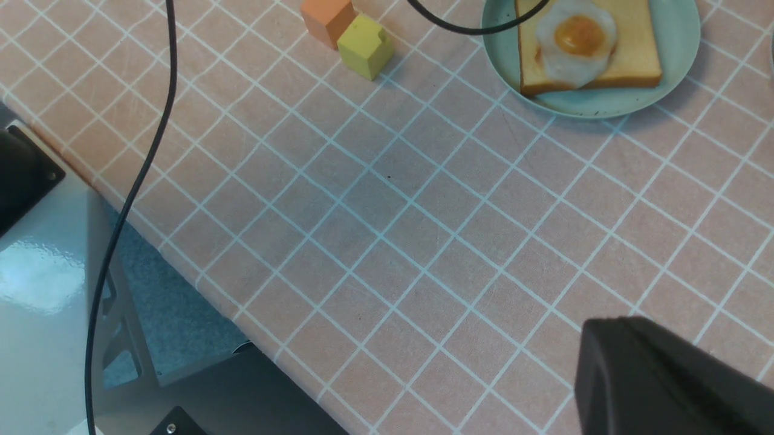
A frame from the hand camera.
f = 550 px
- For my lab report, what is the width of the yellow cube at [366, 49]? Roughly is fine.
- Around 5 centimeters.
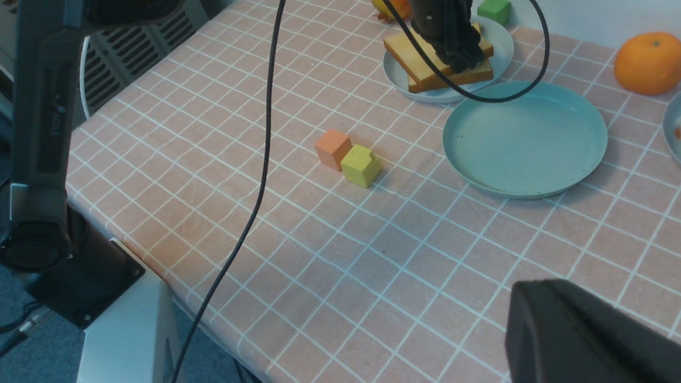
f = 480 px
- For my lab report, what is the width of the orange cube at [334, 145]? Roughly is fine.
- Around 4 centimeters.
